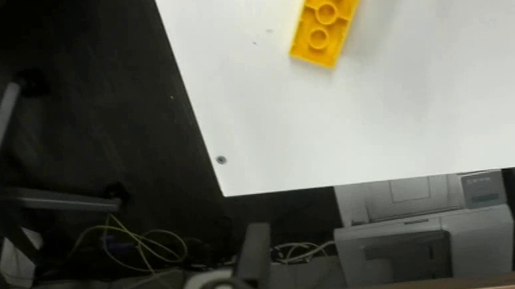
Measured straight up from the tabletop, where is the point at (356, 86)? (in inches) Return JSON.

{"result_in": 0.0}

